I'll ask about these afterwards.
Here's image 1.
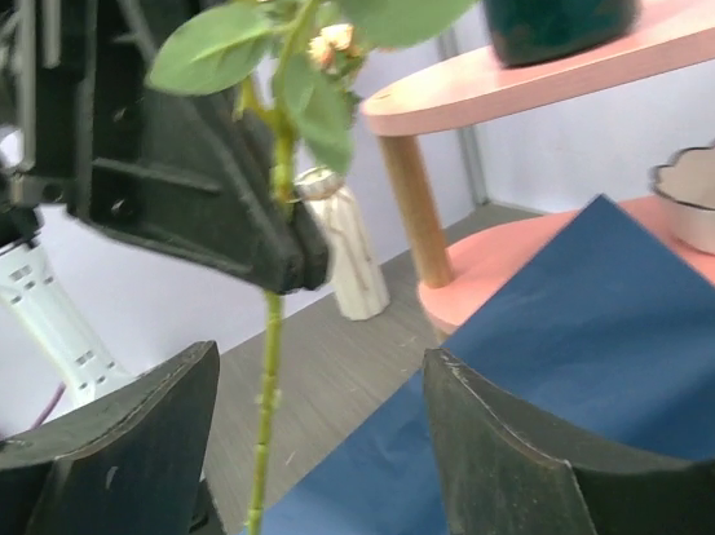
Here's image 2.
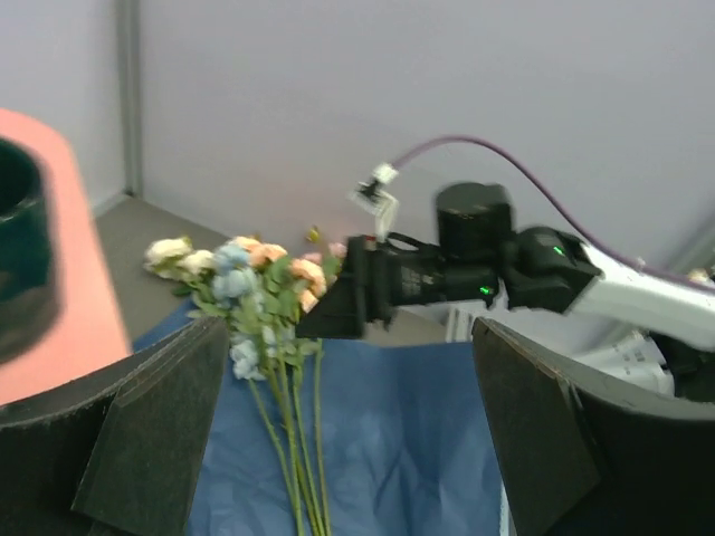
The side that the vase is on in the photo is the left.
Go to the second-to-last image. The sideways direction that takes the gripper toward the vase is right.
